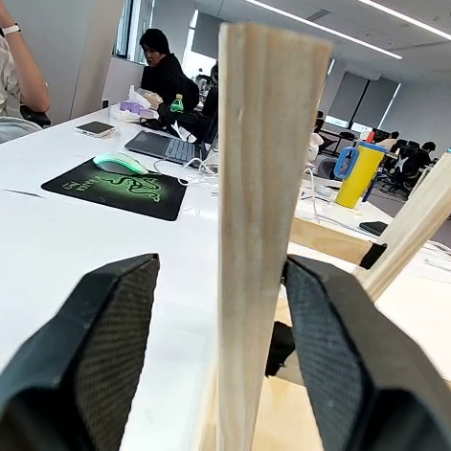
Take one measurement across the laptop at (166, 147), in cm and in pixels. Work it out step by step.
Physical size: about 25.9 cm
Endpoints: (131, 140), (206, 157)
Apparent size = sqrt((206 - 131)^2 + (157 - 140)^2) = 77 px
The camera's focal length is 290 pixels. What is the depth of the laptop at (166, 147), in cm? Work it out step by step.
Depth = focal length * physical size / apparent size = 290 * 25.9 / 77 = 97.5 cm
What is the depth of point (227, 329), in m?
0.098
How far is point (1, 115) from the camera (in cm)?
113.5
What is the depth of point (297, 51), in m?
0.070
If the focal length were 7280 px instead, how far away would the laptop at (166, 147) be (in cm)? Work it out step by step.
Depth = focal length * physical size / apparent size = 7280 * 25.9 / 77 = 2448.7 cm
